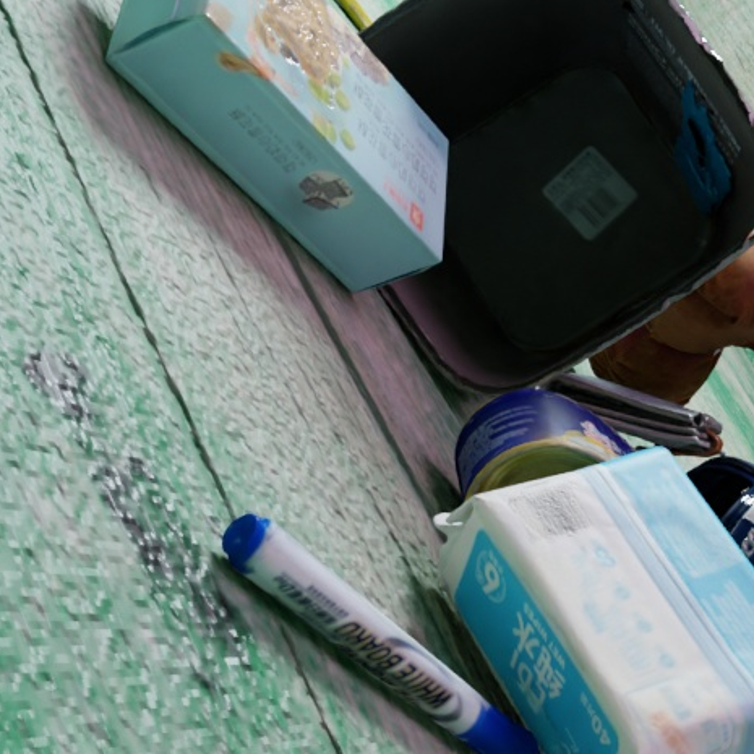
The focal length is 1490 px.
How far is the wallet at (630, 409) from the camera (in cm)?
93.5
